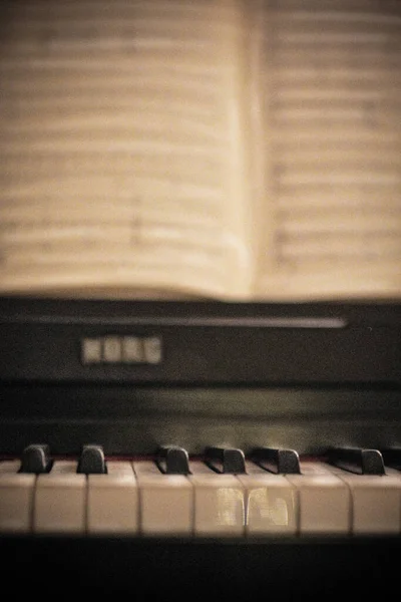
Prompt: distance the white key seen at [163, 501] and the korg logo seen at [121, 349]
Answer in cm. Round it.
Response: about 10 centimetres

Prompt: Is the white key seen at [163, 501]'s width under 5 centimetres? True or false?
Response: true

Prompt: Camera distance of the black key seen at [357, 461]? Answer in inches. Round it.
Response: about 20 inches

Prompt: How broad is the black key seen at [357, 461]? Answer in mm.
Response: about 13 millimetres

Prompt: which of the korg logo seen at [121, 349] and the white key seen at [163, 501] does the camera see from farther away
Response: the korg logo

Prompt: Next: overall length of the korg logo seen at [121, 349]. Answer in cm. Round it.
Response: about 4 centimetres

